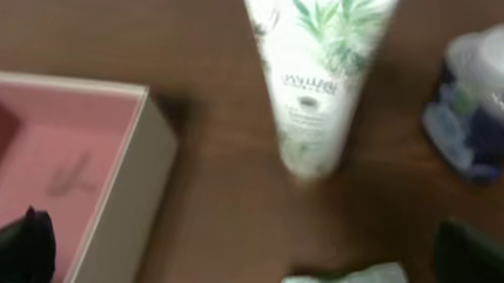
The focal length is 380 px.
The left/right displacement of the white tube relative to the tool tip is 37 millimeters right.
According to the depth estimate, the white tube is 182 millimeters from the camera.
